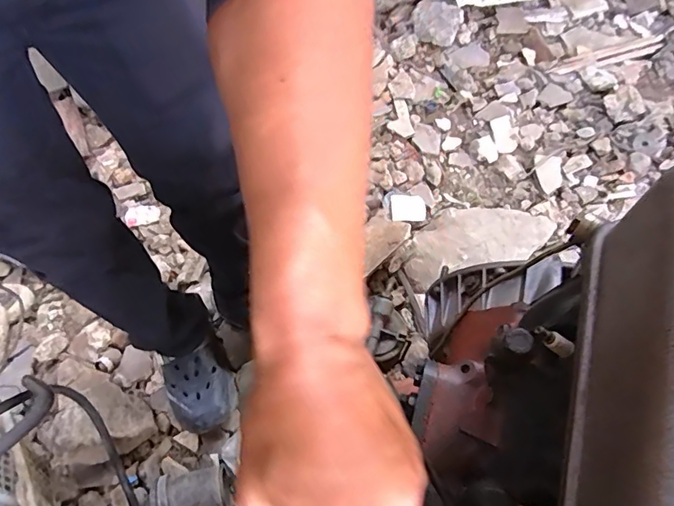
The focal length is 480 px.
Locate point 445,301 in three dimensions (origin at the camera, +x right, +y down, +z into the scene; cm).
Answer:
(13.9, 6.4, 62.4)

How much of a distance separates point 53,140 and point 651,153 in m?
1.239

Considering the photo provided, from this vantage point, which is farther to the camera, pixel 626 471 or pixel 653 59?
pixel 653 59

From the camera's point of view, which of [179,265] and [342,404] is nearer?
[342,404]

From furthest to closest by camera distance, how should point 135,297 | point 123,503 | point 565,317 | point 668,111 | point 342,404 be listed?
point 668,111 → point 123,503 → point 135,297 → point 565,317 → point 342,404

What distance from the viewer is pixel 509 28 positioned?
1448mm

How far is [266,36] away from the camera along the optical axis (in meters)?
0.212

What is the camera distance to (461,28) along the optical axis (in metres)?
1.449

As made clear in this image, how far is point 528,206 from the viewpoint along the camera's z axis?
3.673 ft

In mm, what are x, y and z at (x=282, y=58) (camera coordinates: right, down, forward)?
(-23, -82, 210)

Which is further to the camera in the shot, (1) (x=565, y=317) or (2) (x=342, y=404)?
(1) (x=565, y=317)

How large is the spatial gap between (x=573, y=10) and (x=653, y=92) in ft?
1.135

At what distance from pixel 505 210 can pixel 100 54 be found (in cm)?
89.5

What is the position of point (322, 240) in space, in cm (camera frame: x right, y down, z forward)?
(-0.6, -0.5, 20.6)

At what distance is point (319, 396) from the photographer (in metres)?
0.194

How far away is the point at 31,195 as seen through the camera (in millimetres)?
490

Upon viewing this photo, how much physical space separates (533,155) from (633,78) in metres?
0.422

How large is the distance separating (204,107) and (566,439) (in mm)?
449

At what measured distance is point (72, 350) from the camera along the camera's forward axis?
0.955 metres

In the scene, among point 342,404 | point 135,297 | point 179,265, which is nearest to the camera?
point 342,404

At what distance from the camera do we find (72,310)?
3.334 ft

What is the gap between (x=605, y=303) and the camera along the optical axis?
277 millimetres

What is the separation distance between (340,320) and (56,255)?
19.13 inches
